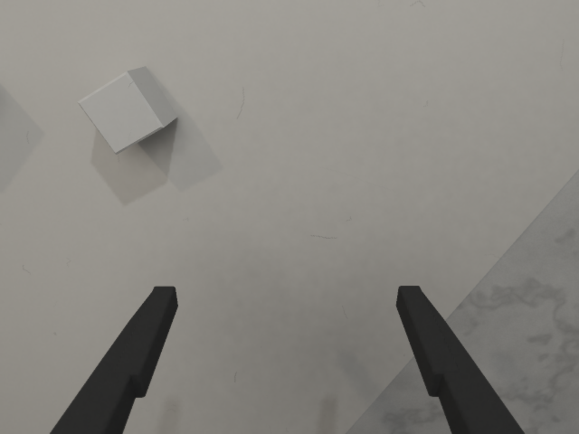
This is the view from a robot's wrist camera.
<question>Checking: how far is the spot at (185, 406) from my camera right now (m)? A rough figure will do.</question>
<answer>0.28 m.</answer>
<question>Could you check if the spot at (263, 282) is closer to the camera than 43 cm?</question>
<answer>Yes.</answer>
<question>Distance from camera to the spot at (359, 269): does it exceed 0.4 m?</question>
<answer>No.</answer>
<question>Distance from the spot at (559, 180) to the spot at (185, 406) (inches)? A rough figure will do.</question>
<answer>10 in.</answer>
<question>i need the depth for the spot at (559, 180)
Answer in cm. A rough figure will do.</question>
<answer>21 cm.</answer>
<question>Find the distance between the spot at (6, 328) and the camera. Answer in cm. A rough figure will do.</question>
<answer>25 cm.</answer>
